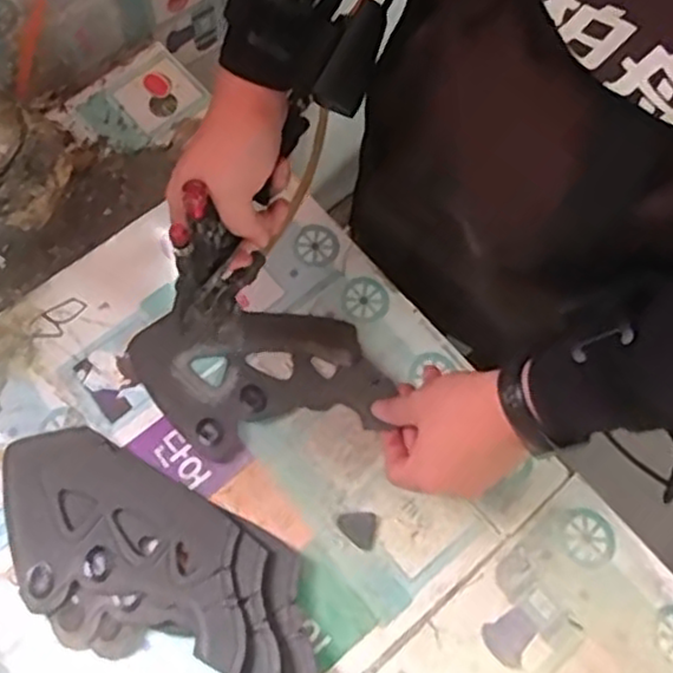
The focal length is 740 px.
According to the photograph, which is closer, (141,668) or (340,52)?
(340,52)

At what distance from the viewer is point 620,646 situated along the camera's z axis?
0.574 metres

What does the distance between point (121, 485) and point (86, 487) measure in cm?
2.6

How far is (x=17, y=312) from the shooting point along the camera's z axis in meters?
0.615

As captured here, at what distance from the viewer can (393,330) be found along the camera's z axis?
2.064 feet

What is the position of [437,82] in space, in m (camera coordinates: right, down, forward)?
(0.060, -0.151, 0.433)

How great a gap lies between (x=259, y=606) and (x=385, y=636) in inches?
3.71

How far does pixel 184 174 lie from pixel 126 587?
29.9 centimetres

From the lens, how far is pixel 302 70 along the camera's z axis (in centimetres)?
44.9

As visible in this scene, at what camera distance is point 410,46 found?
441 mm

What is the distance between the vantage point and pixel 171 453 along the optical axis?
23.26 inches

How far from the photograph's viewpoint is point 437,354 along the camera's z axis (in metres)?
0.624

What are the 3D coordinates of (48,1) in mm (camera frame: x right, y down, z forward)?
(-248, -289, 592)

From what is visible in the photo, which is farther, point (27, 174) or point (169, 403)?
point (169, 403)

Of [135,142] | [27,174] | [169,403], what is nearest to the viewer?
[27,174]

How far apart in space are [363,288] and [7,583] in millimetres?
356

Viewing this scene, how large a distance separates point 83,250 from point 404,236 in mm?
281

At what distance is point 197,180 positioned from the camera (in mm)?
455

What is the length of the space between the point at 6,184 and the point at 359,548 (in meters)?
0.381

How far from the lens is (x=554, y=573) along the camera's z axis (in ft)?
1.920

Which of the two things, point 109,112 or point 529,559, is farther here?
point 109,112

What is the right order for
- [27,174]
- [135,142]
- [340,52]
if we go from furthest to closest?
1. [135,142]
2. [27,174]
3. [340,52]

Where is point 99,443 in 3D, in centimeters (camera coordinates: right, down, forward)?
(-18.6, 8.2, 58.2)
